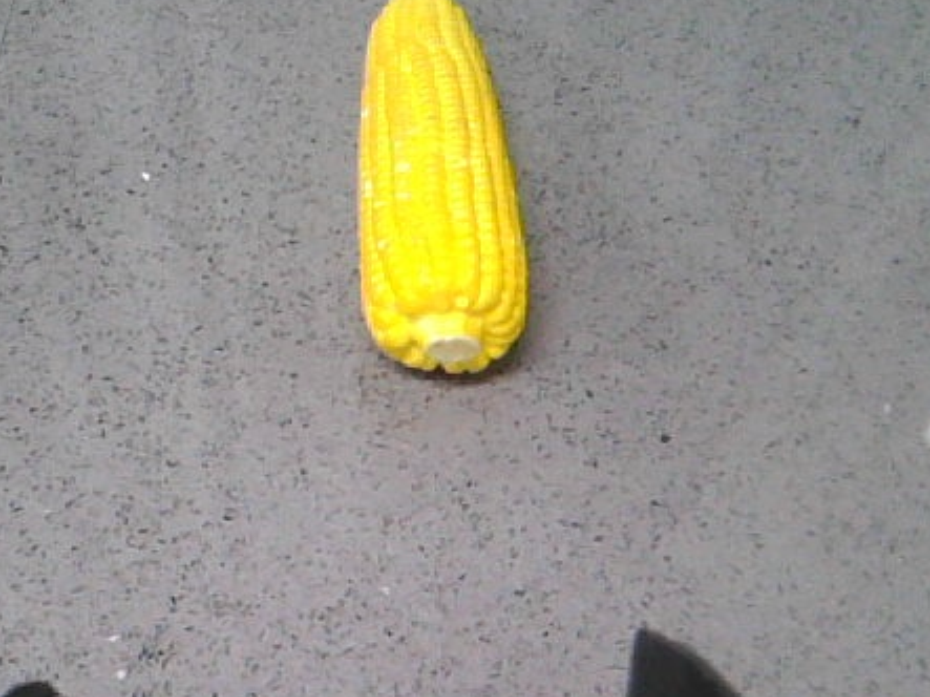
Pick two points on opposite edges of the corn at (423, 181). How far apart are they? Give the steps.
Actual size ≈ 5.1 cm
Endpoints: (357, 181), (517, 181)
Size in the image = 517 - 357 = 160 px
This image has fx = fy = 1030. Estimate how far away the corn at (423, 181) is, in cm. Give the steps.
Distance = focal length × actual size / size in the image = 1030 × 5.1 / 160 = 32.8 cm
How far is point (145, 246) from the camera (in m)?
0.363
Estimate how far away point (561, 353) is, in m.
0.342
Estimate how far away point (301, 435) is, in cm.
32.3
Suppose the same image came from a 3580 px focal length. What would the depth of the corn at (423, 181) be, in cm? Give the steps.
Distance = focal length × actual size / size in the image = 3580 × 5.1 / 160 = 114.1 cm
